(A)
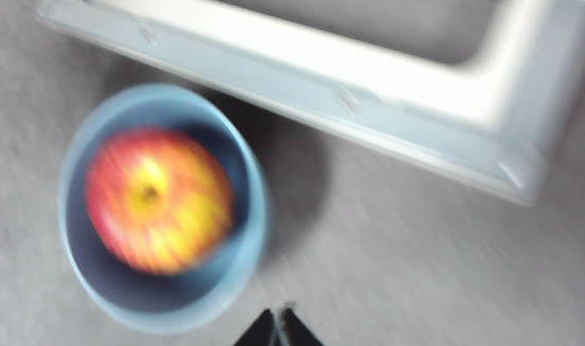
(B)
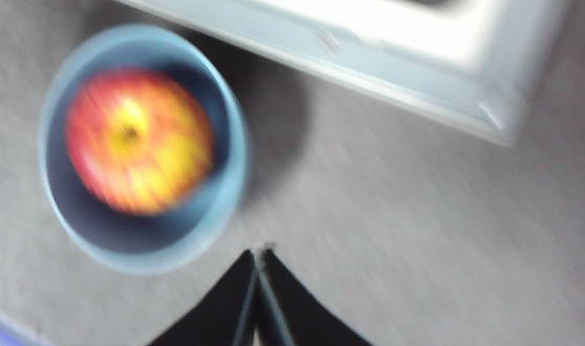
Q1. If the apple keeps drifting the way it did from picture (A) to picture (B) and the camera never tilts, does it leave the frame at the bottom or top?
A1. top

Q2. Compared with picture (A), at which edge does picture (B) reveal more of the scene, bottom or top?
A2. bottom

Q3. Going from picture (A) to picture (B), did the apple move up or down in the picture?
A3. up

